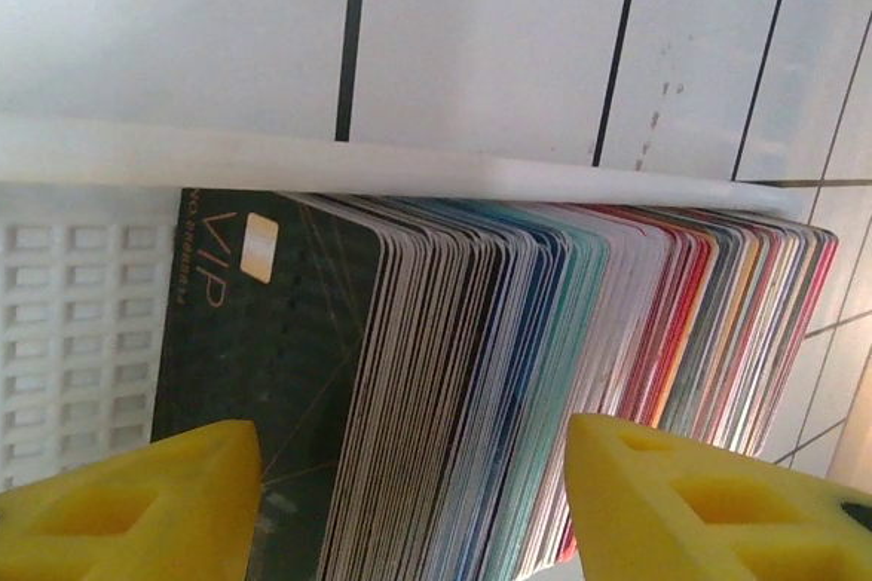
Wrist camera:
From the camera's viewpoint, should the dark VIP card at (256, 343) be moved left or right to close the sideways gap to the credit cards at (545, 360)? -> right
Reading this image like a line of Arabic text, which would you reach first, the dark VIP card at (256, 343) or the credit cards at (545, 360)? -> the credit cards
